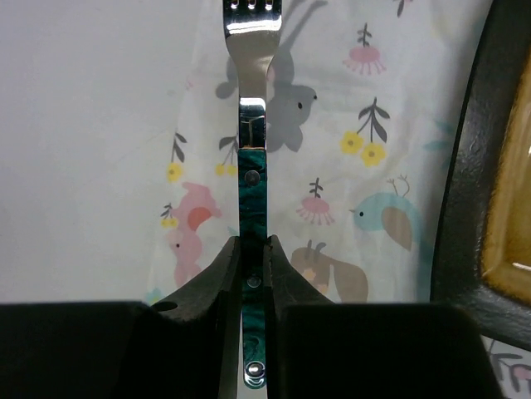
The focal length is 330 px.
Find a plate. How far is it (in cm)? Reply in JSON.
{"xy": [482, 259], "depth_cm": 16.8}
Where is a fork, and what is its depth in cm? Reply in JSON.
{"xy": [251, 21], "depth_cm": 12.8}
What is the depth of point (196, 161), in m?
0.234
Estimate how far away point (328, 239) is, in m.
0.207
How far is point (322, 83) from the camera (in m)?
0.206
